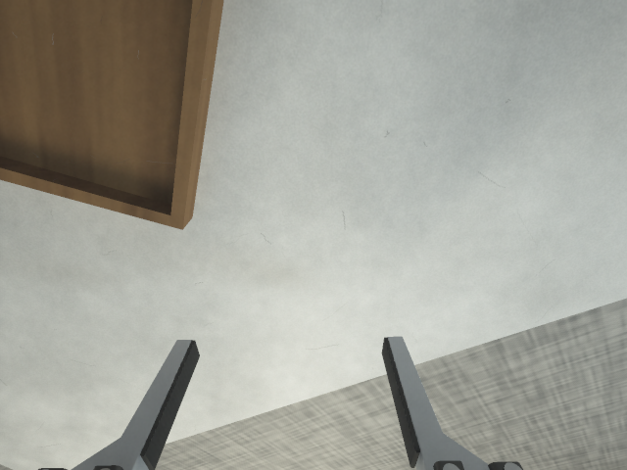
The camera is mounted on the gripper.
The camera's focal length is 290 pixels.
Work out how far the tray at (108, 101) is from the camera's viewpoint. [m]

0.093 metres

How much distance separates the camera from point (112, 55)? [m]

0.087 metres

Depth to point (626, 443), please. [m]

0.216 metres

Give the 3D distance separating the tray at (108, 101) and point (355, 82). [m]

0.081 metres

